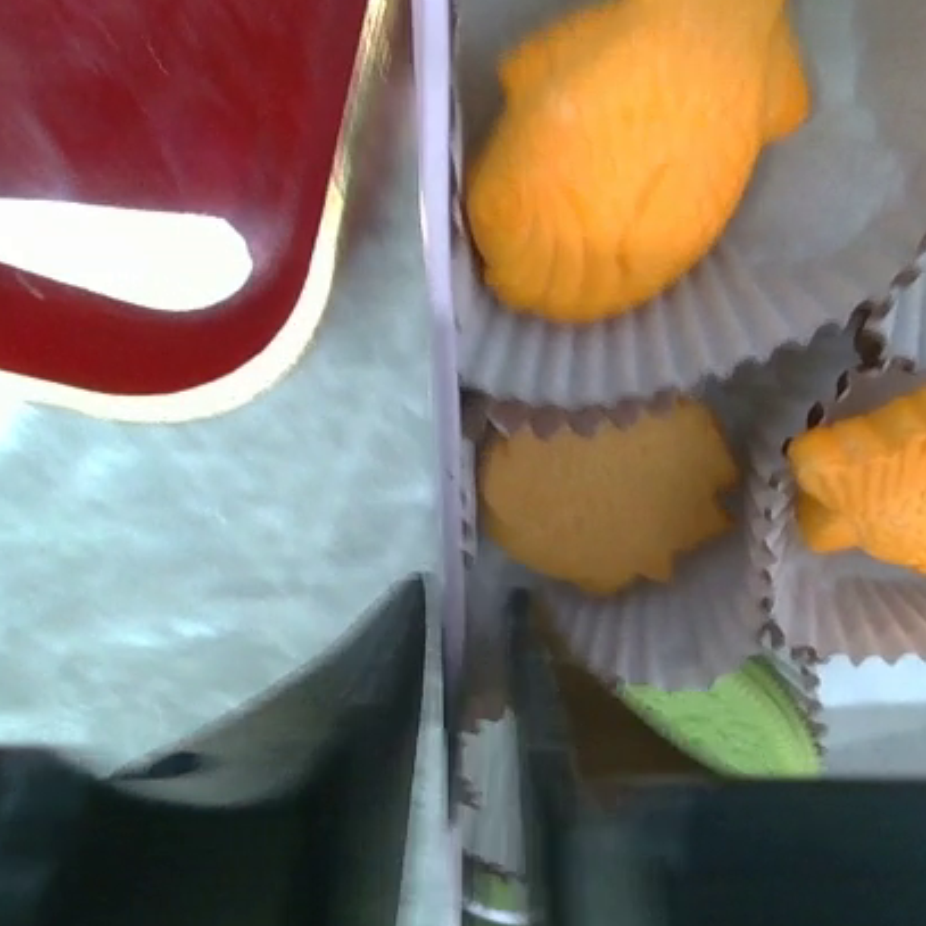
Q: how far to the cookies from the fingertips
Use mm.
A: Something like 78 mm.
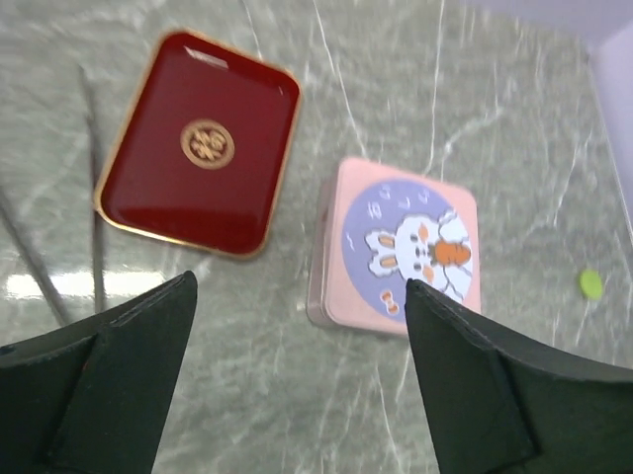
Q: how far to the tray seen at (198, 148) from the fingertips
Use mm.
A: Something like 323 mm.
